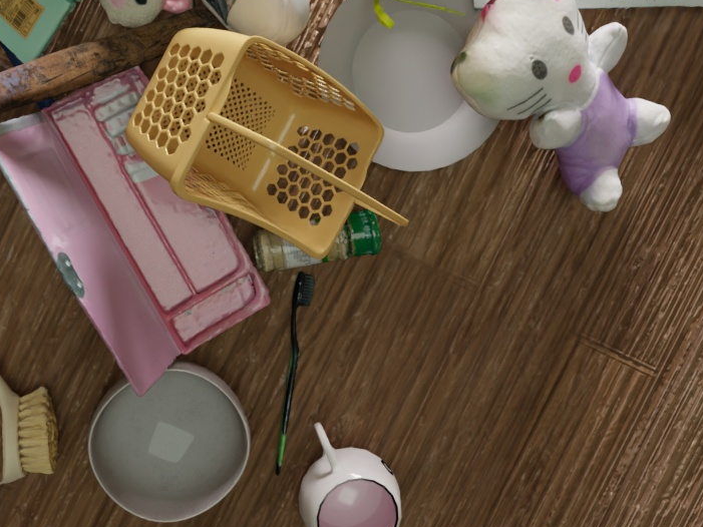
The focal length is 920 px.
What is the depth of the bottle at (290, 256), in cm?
79.7
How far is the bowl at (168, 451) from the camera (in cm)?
78.8
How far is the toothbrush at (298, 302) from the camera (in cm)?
82.4
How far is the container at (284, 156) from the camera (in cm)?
69.3
